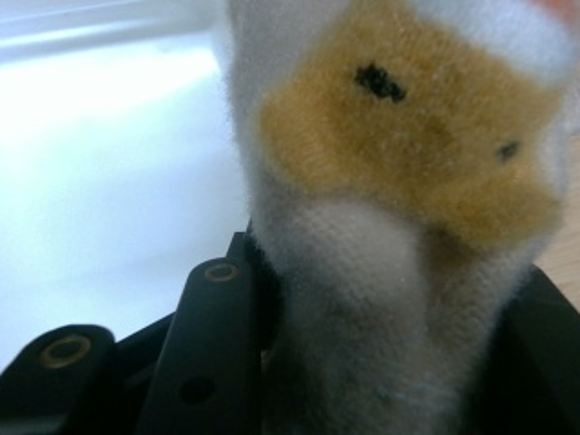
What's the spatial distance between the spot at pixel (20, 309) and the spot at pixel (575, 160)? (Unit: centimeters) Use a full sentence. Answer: A string stretched from the spot at pixel (20, 309) to the spot at pixel (575, 160) would measure 40.2 cm.
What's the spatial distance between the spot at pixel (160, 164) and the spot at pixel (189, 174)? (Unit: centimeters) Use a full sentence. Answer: A string stretched from the spot at pixel (160, 164) to the spot at pixel (189, 174) would measure 1.8 cm.
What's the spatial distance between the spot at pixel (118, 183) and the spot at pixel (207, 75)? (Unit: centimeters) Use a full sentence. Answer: A string stretched from the spot at pixel (118, 183) to the spot at pixel (207, 75) would measure 8.7 cm.
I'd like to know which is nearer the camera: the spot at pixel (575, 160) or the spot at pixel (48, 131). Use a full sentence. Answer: Out of the spot at pixel (575, 160) and the spot at pixel (48, 131), closest to the camera is the spot at pixel (48, 131).
